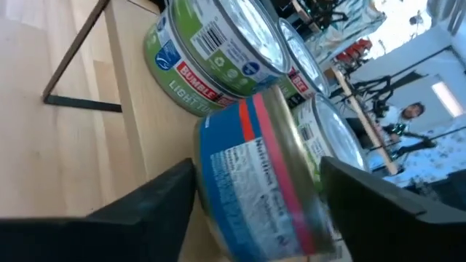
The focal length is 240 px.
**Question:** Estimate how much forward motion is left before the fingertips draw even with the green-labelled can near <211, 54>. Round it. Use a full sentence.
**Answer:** Only counting the approach direction, the green-labelled can near <211, 54> is forward of the fingertip plane by 4 centimetres.

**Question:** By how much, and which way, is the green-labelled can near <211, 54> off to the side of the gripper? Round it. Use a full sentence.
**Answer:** Lining my fingers up with the green-labelled can near <211, 54> takes a sideways move of 2 centimetres left.

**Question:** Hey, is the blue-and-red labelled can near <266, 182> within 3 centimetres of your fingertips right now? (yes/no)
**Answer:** yes

